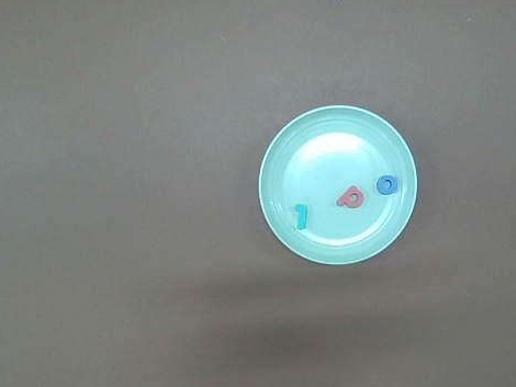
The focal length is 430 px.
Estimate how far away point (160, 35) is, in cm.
52.6
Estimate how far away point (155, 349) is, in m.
0.602
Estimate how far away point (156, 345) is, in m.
0.601
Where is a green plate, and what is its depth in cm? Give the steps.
Location: (338, 179)
Edges: (338, 105), (338, 264)
Size in the image = 264 - 105 = 159 px
Actual size ≈ 19.8 cm
Distance from the camera = focal length × actual size / size in the image = 430 × 19.8 / 159 = 53.5 cm
